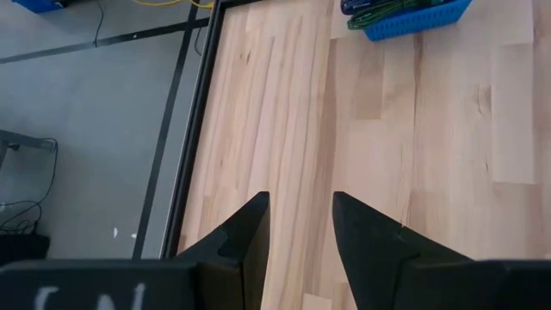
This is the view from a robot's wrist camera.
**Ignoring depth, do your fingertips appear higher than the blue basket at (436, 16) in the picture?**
No.

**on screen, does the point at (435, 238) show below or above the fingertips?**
The point at (435, 238) appears below the fingertips in the photo.

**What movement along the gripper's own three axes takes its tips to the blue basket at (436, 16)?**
For the tool tip to get to the blue basket at (436, 16), move it 21.0 cm to the right, 10.8 cm up and 33.3 cm forward.

